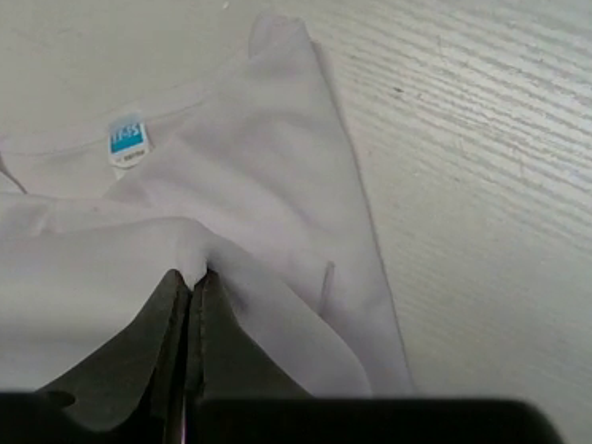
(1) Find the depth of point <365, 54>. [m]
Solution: 0.261
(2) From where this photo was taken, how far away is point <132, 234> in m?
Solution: 0.198
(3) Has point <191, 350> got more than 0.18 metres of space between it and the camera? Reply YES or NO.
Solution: NO
